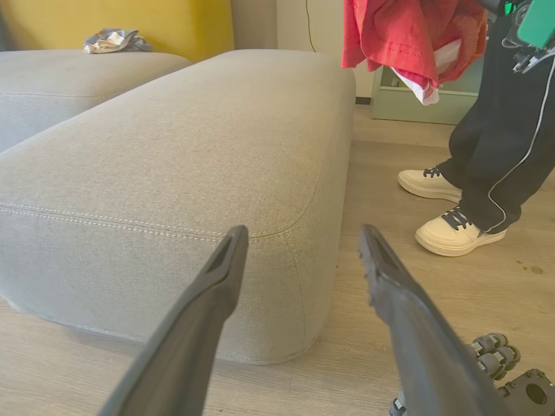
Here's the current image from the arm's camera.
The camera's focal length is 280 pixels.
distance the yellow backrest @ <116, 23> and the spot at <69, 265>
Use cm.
111.3 cm
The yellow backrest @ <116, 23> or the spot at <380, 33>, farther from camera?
the yellow backrest @ <116, 23>
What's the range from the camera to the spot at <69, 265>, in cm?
38.7 cm
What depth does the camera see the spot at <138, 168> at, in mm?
398 mm
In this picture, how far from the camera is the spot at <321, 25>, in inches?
53.3 in
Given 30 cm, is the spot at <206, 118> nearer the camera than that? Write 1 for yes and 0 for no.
0
